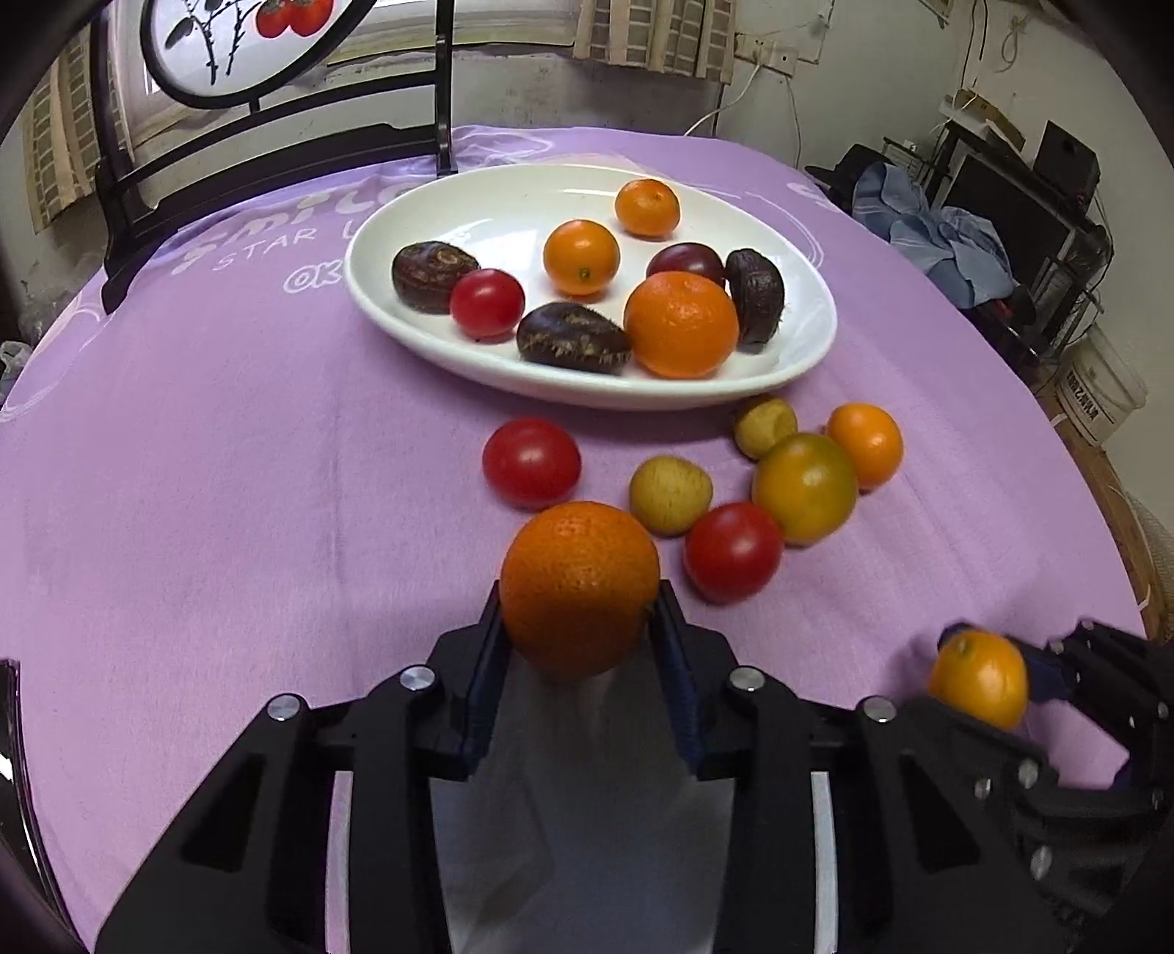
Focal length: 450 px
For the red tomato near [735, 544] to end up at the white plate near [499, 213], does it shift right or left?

left

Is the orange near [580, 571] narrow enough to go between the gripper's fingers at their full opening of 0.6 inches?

no

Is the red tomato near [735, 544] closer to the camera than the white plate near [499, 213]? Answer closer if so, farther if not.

closer

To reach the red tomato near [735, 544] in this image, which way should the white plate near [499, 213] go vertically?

down

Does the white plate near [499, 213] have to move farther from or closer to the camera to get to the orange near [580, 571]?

closer

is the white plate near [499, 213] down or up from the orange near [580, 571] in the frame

up

